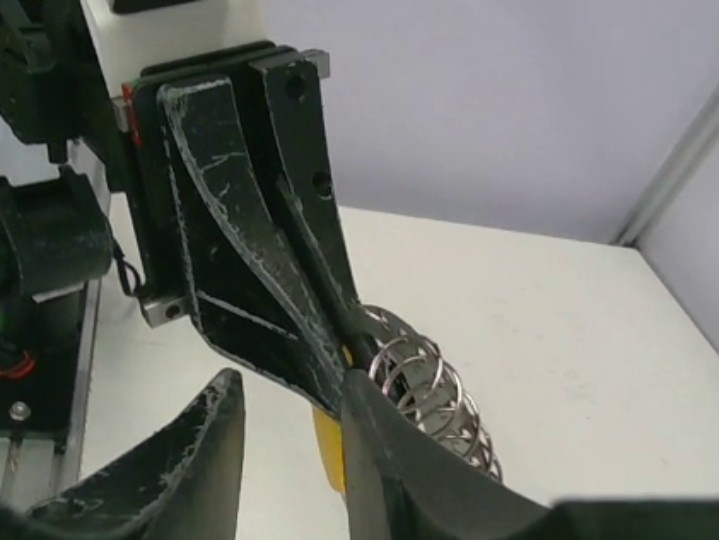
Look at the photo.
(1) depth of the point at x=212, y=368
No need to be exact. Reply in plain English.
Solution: 55 centimeters, roughly.
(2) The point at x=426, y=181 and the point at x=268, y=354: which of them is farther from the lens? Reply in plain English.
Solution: The point at x=426, y=181 is farther.
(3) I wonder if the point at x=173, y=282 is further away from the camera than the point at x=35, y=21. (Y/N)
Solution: N
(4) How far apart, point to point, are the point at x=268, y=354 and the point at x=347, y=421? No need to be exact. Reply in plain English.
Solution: Just about 11 centimeters.
